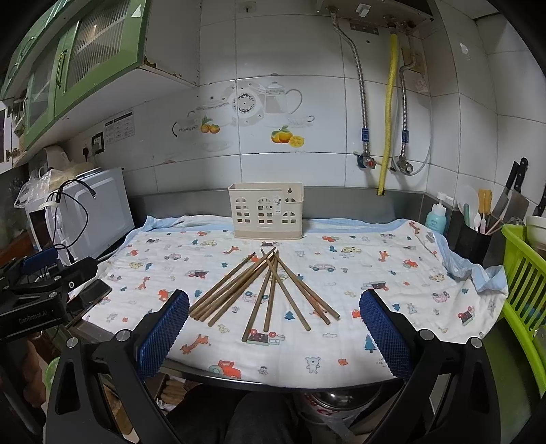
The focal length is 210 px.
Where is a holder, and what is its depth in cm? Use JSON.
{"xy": [266, 210], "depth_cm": 54.2}
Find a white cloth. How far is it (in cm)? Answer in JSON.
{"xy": [358, 273], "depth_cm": 42.0}
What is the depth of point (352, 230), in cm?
60.7
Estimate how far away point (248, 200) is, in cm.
53.7
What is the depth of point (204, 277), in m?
0.43
